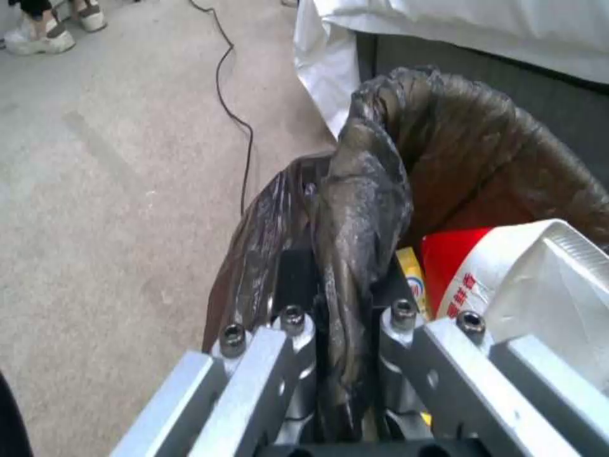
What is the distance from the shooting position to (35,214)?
0.764 meters

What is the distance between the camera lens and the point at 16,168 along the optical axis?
0.866m

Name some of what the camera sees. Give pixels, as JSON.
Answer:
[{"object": "folded dark bag", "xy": [354, 209]}]

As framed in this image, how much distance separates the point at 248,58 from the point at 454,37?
2.538 feet

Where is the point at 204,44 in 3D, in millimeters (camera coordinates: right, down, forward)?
(-412, -580, 1268)

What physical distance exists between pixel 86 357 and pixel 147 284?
0.142 metres

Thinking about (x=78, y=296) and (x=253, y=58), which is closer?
(x=78, y=296)

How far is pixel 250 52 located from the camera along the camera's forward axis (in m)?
1.204

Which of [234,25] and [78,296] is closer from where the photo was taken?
[78,296]

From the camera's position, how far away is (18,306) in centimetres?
62.3

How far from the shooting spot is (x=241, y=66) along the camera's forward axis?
114.8cm

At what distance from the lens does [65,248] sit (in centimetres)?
70.3

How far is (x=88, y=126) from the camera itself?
38.22 inches

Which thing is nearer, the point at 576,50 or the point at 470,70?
the point at 576,50

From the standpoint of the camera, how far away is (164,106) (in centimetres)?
101.7

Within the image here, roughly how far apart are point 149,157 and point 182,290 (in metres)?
0.394

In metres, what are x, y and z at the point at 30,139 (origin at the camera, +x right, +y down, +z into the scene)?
(-0.848, -0.212, 0.941)

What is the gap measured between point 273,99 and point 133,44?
73.1 cm
